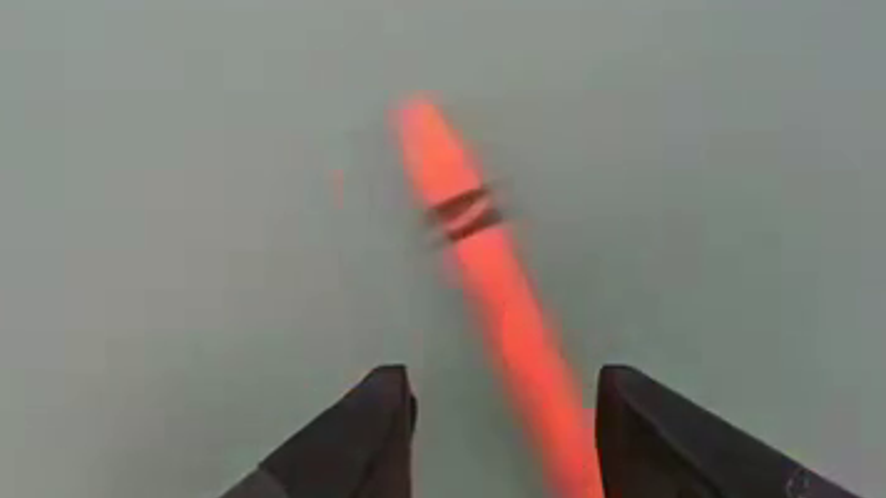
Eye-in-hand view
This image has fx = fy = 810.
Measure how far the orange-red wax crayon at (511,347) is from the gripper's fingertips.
roughly 4 cm
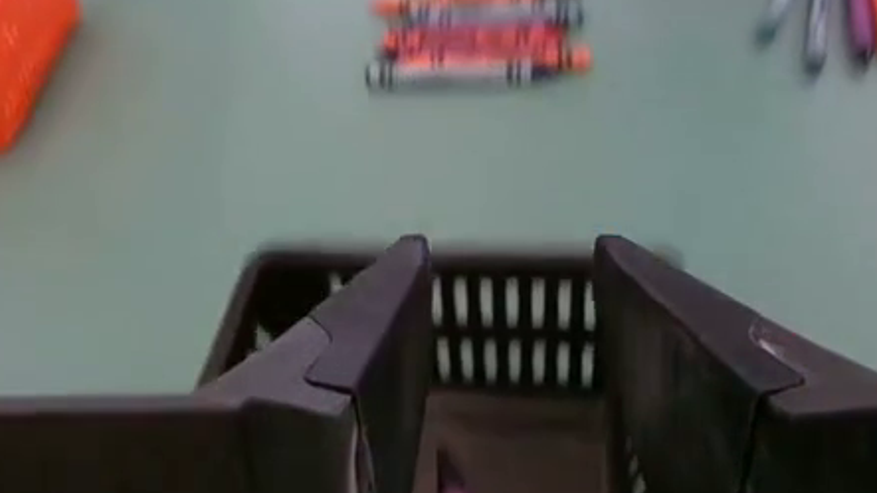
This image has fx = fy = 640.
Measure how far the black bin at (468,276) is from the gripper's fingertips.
roughly 6 cm
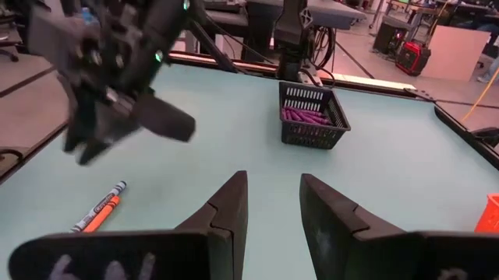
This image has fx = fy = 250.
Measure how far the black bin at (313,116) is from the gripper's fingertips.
roughly 40 cm
